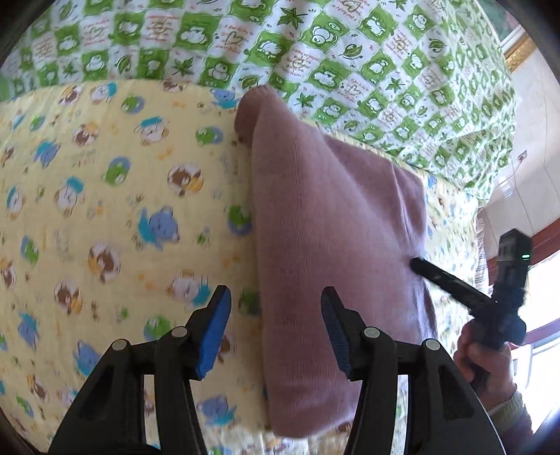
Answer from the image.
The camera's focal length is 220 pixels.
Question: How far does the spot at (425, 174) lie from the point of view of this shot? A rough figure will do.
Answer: It's 44 centimeters away.

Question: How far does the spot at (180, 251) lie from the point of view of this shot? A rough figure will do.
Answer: It's 18 centimeters away.

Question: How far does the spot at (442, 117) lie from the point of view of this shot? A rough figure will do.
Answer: It's 29 centimeters away.

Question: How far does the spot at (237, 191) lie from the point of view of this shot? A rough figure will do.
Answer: It's 22 centimeters away.

